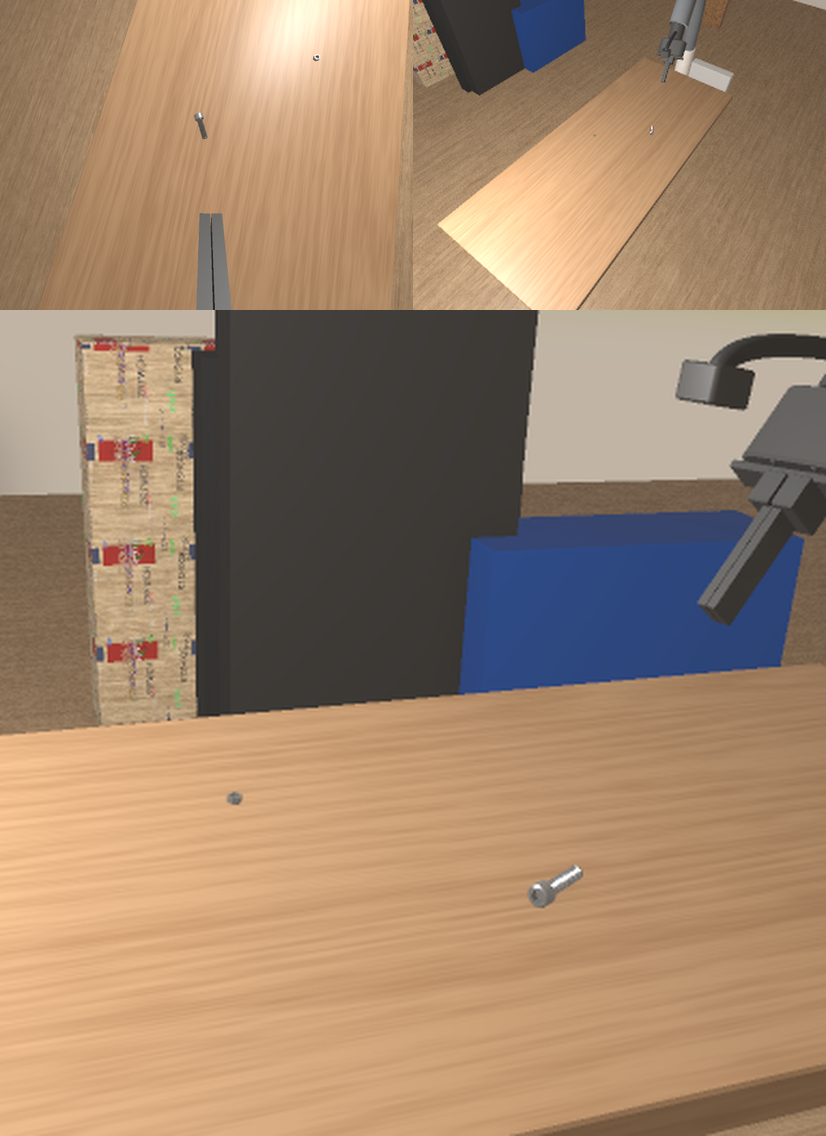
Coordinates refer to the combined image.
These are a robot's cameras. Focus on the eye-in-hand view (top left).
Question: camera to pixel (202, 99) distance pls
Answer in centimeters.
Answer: 31.6cm

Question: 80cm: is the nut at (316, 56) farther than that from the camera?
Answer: No

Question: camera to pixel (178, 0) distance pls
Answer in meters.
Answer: 0.352m

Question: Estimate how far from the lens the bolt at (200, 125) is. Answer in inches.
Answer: 11.7in

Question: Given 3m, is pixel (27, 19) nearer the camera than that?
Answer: Yes

